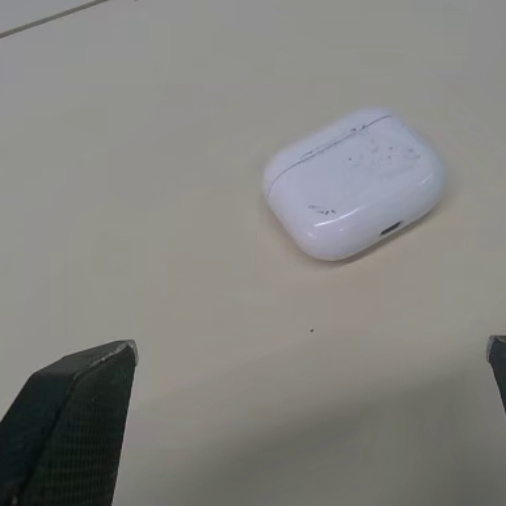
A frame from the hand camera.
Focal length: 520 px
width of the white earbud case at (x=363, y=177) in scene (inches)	2.0
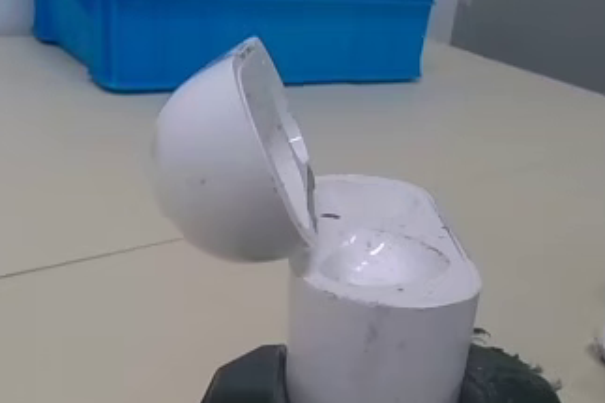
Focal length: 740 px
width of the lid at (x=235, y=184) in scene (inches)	0.7
